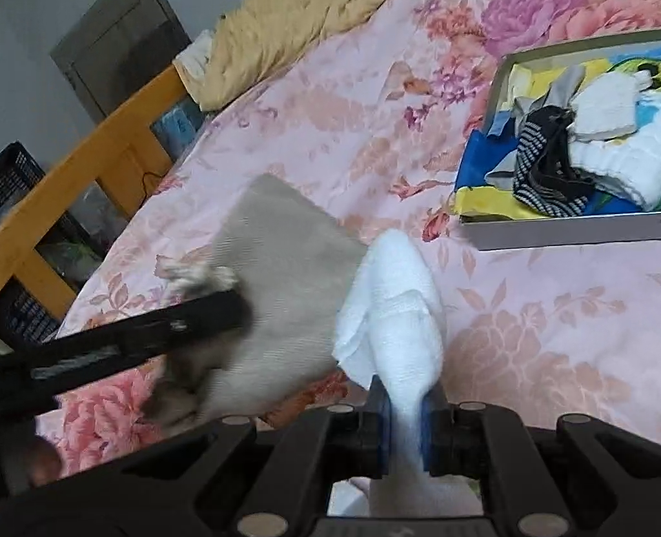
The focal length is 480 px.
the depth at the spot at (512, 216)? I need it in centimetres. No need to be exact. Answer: 37cm
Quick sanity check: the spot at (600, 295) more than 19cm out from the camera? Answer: Yes
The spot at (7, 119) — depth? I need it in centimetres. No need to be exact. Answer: 190cm
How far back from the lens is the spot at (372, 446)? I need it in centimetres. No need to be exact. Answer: 9cm
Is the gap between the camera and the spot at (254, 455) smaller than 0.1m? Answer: Yes
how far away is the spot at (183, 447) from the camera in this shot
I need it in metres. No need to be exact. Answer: 0.08m
